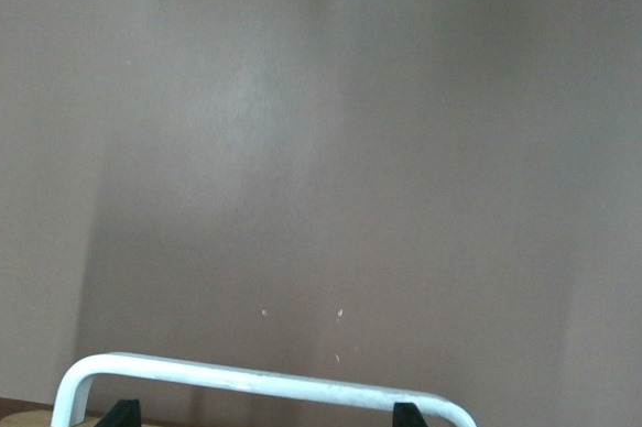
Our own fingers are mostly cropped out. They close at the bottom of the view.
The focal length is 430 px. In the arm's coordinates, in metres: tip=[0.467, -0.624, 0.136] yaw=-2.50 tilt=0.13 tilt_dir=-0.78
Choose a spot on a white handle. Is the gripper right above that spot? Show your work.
White handle: pixel (138, 365)
Going straight down, the gripper lands at: (284, 358)
Gap right in the picture ≈ -0.050 m
Gap up in the picture ≈ 0.024 m
Picture right, in the arm's axes = (cos(yaw), sin(yaw)) = (cos(-2.50), sin(-2.50)) = (-0.801, -0.598)
Picture up, in the arm's axes = (-sin(yaw), cos(yaw)) = (0.598, -0.801)
Move = gap right · picture right + gap up · picture up = -0.050 · (-0.801, -0.598) + 0.024 · (0.598, -0.801) = (0.054, 0.011) m
Goal = tip + move = (0.467, -0.624) + (0.054, 0.011) = (0.521, -0.613) m
Length of the move = √(0.054² + 0.011²) = 0.055 m
Lined up (within 0.02 m)? 0.055 ≥ 0.02, so no
